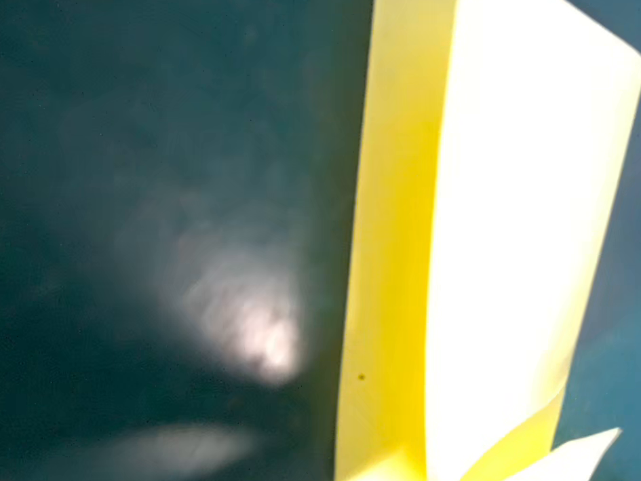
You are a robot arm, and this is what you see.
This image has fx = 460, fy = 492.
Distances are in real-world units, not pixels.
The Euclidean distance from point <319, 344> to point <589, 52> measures 0.092 metres.
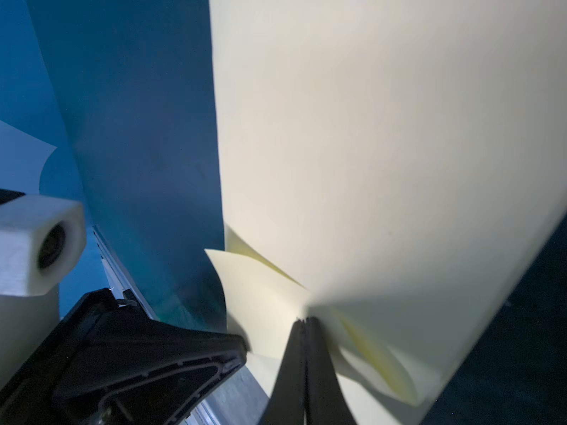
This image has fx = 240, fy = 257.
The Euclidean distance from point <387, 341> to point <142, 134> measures 0.171 metres.
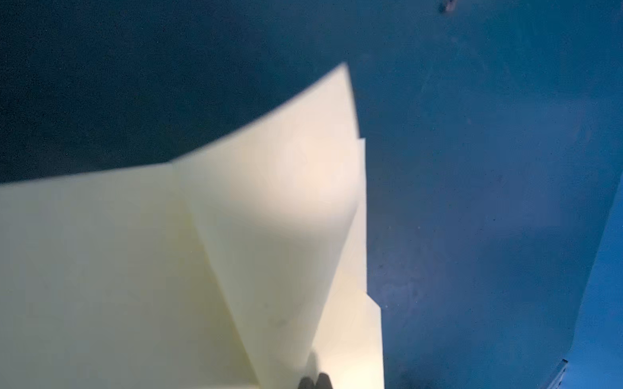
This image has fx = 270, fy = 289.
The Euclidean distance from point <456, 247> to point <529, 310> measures 0.161 metres.
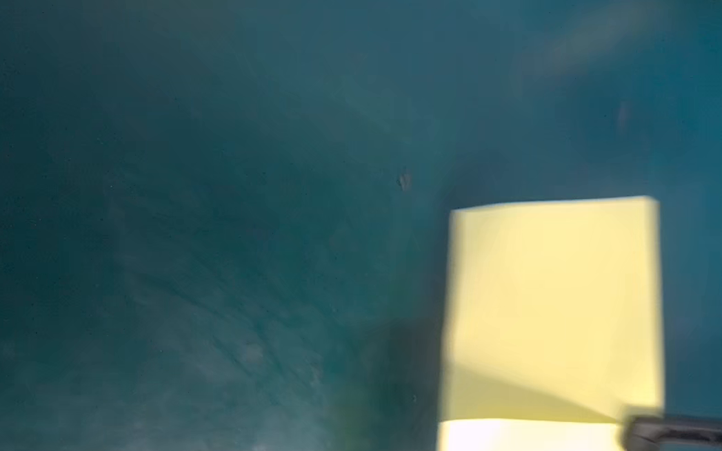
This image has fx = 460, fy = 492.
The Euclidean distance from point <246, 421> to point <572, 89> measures 0.321 metres.
